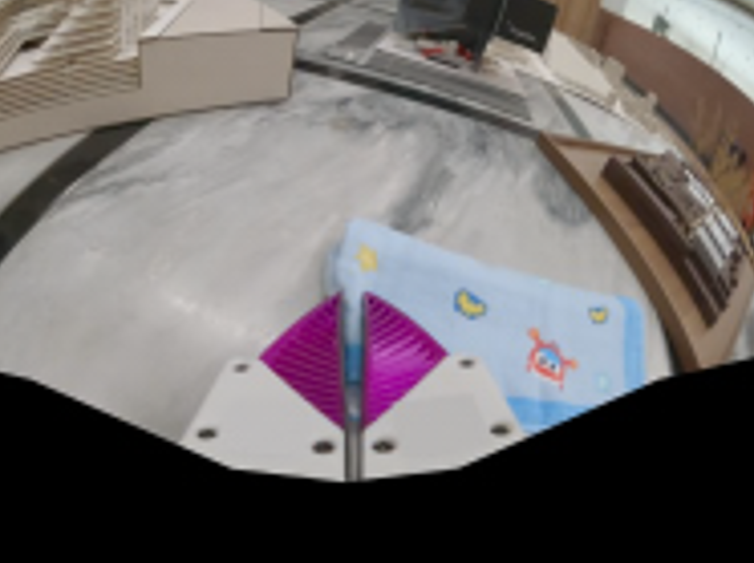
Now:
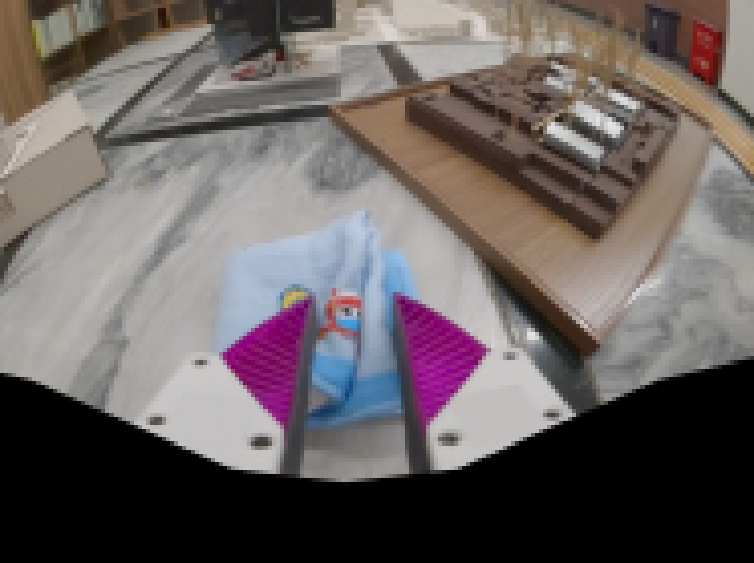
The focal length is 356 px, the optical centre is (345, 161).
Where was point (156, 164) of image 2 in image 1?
[353, 109]
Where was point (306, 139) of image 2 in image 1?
[521, 155]
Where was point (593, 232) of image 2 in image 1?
[709, 322]
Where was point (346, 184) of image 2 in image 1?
[571, 219]
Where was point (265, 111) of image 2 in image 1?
[467, 104]
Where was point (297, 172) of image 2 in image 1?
[526, 188]
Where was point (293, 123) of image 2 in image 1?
[501, 131]
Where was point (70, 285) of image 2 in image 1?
[242, 232]
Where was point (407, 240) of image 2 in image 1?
[623, 291]
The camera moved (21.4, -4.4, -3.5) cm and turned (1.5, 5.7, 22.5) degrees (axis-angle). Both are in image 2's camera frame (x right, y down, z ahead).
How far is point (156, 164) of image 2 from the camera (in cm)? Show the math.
In image 1: (353, 109)
Lens distortion: too large to triangulate
Depth: about 44.8 cm
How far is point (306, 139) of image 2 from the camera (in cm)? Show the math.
In image 1: (521, 155)
Lens distortion: too large to triangulate
Depth: about 46.3 cm
